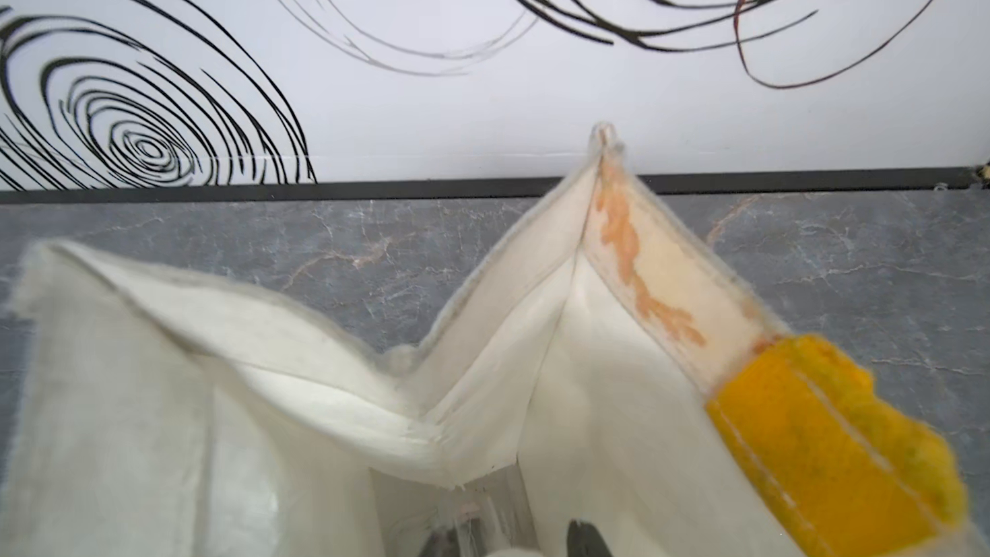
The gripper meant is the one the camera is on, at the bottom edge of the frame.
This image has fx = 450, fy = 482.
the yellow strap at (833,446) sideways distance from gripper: Right 62 mm.
